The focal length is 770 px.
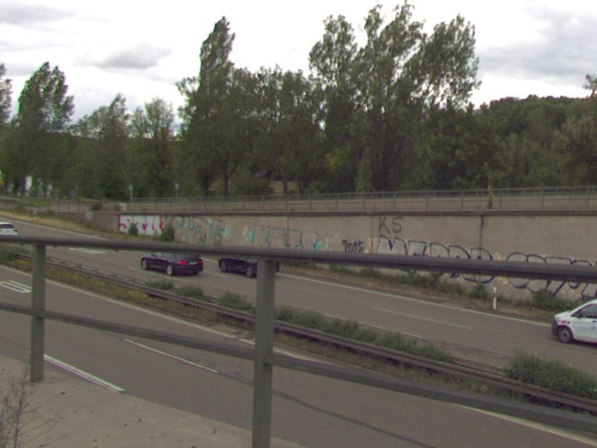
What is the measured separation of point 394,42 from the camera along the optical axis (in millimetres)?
65529

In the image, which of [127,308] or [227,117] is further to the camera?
[227,117]

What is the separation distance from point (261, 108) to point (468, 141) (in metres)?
18.6

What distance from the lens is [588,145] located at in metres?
43.5

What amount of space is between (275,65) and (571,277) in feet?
127

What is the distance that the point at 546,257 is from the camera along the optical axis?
37187 mm

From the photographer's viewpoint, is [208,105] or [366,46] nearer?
[366,46]

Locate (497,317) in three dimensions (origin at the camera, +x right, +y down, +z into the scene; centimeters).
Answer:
(956, 435, 3638)

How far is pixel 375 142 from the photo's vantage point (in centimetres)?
6469

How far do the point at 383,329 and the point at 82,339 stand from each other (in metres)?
11.9

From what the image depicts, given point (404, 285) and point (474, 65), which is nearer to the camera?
point (404, 285)

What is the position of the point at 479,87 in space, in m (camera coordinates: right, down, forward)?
(16.44, -12.06, 68.04)

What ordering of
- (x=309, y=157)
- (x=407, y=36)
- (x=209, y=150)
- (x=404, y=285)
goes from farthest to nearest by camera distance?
(x=209, y=150), (x=309, y=157), (x=407, y=36), (x=404, y=285)

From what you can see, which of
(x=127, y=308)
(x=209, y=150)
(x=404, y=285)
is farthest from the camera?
(x=209, y=150)

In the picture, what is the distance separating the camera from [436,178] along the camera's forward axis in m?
53.4

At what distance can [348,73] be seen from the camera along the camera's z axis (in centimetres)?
7231

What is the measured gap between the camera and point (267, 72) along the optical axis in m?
66.7

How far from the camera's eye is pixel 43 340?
29549 mm

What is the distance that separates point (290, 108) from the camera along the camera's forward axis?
211 feet

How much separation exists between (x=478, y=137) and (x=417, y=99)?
10.9m

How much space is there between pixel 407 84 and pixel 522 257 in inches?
985

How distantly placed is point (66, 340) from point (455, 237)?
20829 mm

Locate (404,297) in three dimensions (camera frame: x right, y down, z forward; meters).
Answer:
(5.73, 3.82, 41.27)
